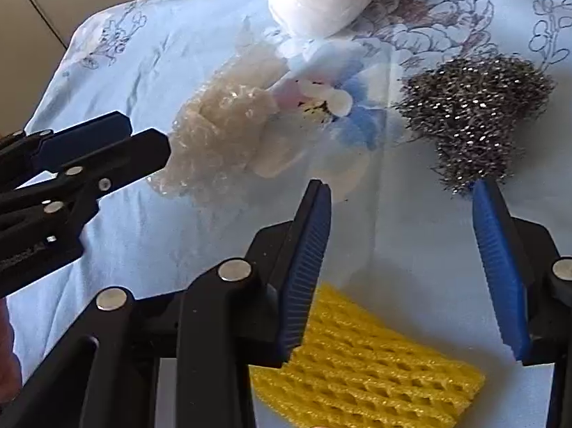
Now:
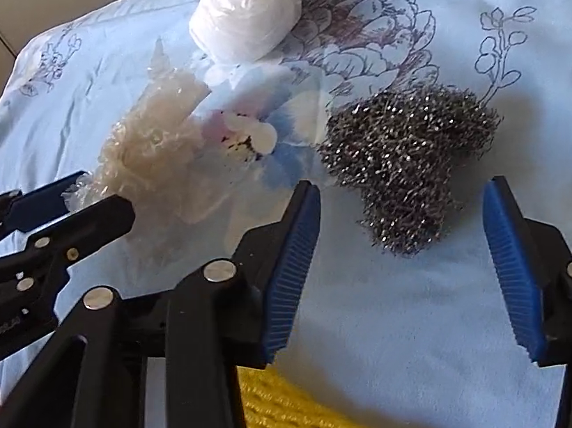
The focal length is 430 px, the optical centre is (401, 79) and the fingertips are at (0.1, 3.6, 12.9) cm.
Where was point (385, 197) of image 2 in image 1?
[464, 139]
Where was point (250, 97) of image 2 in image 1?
[324, 68]
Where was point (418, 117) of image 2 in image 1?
[490, 76]
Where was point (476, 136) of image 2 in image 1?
[535, 97]
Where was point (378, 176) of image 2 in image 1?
[457, 122]
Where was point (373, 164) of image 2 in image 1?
[451, 114]
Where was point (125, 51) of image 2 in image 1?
[193, 28]
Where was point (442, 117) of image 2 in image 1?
[509, 78]
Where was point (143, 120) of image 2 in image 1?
[228, 82]
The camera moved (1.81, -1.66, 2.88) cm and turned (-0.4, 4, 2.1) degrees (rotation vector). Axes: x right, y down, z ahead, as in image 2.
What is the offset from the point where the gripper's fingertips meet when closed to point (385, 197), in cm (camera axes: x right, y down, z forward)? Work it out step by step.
In image 1: (464, 139)
Lens distortion: small
Without the rotation = (464, 139) rotated by (0.4, -4, -2.1) degrees = (436, 134)
Disparity in y = 134 - 197 = -63 px
Pixels from centre = 134 - 79 = 55 px
Depth = (focal length × move down - pixels from centre × move ahead) / disparity = (430 × (-1.66) - 55 × 2.88) / (-63) = (-713.8 - 158.4) / (-63) = -872.2 / (-63) = 13.8 cm
Right of the camera = (x - centre x) × depth / focal length = (385 - 401) × 13.8 / 430 = -0.5 cm
Down from the camera = (y - centre y) × depth / focal length = (197 - 79) × 13.8 / 430 = 3.8 cm
From the fingertips = (right, down, depth) - fingertips = (-0.5, 3.8, 13.8) - (0.1, 3.6, 12.9) = (-0.6, 0.2, 0.9) cm
Between the fingers? maybe
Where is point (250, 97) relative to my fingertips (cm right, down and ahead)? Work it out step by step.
In image 1: (324, 68)
Lens distortion: too large to triangulate
Estimated depth ≈ 22.4 cm
Right of the camera ≈ -8.2 cm
Down from the camera ≈ 1.0 cm
From the fingertips = (right, down, depth) - fingertips = (-8.2, 1.0, 22.4) - (0.1, 3.6, 12.9) = (-8.3, -2.6, 9.5) cm
Between the fingers? no
